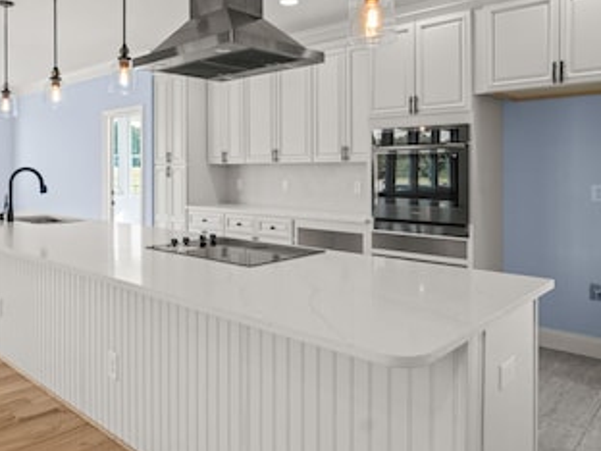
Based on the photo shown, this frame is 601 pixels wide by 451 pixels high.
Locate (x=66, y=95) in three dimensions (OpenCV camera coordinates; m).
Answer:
(-3.40, -1.89, 7.41)

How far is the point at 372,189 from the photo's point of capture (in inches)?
171

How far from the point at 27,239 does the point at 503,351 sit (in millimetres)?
2424

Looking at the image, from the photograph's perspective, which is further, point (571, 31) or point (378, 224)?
point (378, 224)

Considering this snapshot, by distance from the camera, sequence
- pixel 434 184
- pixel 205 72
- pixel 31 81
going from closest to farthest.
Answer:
pixel 205 72 < pixel 434 184 < pixel 31 81

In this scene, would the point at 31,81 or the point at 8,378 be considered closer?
the point at 8,378

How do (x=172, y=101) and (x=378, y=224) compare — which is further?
(x=172, y=101)

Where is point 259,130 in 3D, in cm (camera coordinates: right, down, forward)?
(-42, -95, 523)

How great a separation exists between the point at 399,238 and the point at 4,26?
4019 mm

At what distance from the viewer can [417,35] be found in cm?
404

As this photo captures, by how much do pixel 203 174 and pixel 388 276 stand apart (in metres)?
3.98

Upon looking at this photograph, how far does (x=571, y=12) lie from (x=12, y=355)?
4.15 meters

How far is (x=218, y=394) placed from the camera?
2070mm

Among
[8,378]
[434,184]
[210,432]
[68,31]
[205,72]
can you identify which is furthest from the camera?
[68,31]

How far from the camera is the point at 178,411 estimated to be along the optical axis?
7.46 feet

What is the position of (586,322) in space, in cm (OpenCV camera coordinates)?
(197, 64, 413)

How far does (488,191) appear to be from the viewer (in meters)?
4.10

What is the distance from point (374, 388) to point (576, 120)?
3139 mm

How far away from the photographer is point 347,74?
4.56m

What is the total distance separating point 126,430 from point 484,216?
2.76 meters

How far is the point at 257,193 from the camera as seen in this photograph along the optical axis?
5791mm

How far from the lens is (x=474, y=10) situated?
3797 millimetres

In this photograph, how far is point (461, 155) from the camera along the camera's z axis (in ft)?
12.8
